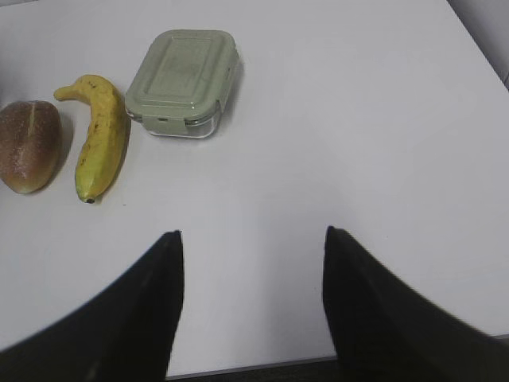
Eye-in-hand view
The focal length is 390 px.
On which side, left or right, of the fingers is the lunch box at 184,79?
Left

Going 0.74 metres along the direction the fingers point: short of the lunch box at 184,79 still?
No

